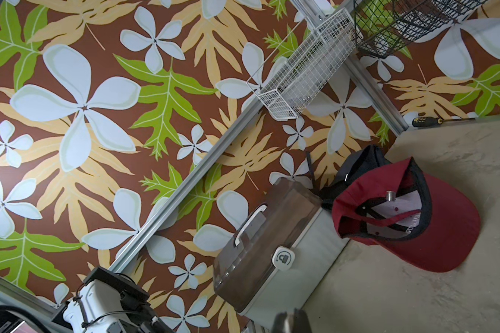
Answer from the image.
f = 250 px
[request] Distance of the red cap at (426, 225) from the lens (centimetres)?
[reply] 46.6 cm
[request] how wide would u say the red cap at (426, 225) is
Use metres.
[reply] 0.161 m
